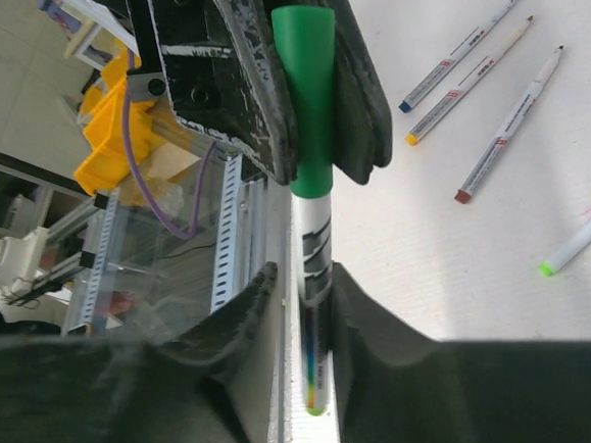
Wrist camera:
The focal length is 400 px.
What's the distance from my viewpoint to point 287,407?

33.9 centimetres

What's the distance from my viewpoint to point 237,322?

8.9 centimetres

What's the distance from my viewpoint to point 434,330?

27.6 centimetres

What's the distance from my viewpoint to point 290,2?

10.1 centimetres

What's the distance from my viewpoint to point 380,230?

33.6 centimetres

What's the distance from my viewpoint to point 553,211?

24.9 centimetres

